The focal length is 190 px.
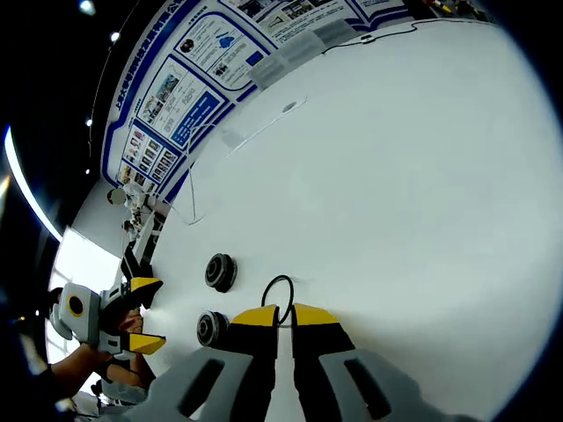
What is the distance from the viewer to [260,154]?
1.074ft

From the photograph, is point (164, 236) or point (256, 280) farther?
point (164, 236)

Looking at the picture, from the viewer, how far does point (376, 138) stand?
6.31 inches

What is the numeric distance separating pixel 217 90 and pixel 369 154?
2.291 meters

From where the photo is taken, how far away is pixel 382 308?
0.091m

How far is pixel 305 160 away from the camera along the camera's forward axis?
0.221 m

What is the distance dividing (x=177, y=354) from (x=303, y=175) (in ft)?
1.066

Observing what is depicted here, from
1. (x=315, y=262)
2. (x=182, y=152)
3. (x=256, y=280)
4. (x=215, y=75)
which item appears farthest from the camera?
(x=182, y=152)

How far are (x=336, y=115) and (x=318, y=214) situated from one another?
6.51 inches

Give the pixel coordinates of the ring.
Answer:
[279,278]

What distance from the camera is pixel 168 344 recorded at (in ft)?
0.742

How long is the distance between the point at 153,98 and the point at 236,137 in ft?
7.953

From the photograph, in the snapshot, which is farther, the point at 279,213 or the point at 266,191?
the point at 266,191

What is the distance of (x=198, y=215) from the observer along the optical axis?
1.309ft

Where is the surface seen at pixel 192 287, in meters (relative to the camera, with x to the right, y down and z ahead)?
(-0.147, 0.111, 0.255)

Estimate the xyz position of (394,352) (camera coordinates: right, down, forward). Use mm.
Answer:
(62, 76, 71)

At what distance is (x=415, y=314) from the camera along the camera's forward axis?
7.6 cm

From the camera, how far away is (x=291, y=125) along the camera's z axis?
31.1cm
